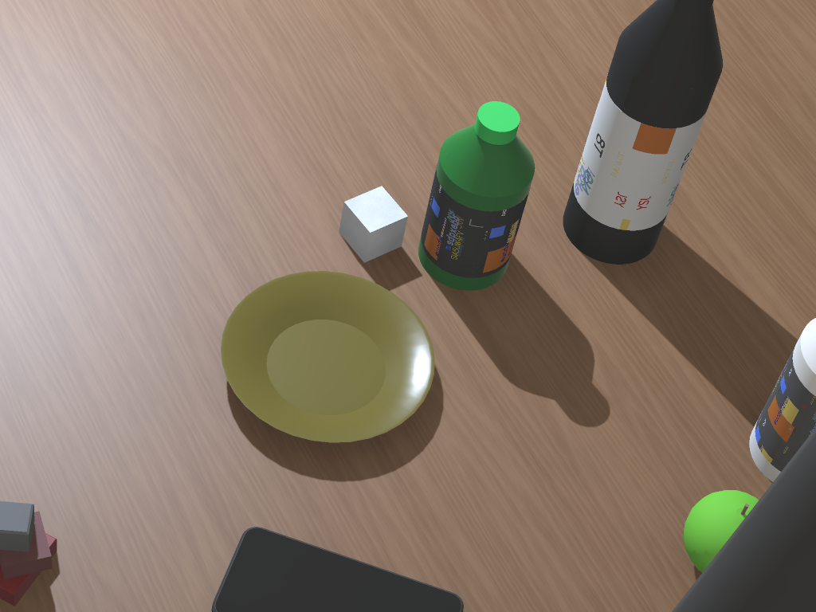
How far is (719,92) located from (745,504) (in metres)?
0.46

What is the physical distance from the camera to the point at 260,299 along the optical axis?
1.29m

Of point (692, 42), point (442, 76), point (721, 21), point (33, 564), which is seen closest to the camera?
point (33, 564)

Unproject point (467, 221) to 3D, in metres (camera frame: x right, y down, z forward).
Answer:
(0.043, -0.061, 1.286)

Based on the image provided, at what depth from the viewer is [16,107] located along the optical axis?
139.6 cm

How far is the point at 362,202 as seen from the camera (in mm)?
1339

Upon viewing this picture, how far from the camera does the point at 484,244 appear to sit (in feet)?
4.28

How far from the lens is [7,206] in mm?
1332

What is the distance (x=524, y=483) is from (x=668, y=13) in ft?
1.11

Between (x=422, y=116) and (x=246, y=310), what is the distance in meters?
0.27

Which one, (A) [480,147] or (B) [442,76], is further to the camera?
(B) [442,76]

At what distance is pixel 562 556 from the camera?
1.21m

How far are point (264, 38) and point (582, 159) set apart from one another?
0.31 m

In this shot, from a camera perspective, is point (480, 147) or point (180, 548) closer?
point (180, 548)

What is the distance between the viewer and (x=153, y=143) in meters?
1.39

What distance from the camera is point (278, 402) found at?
124.5cm

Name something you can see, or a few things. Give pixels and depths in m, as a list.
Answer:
- plate (327, 356): 1.282 m
- bottle (476, 201): 1.269 m

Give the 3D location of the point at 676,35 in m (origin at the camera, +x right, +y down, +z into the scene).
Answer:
(0.184, -0.185, 1.222)
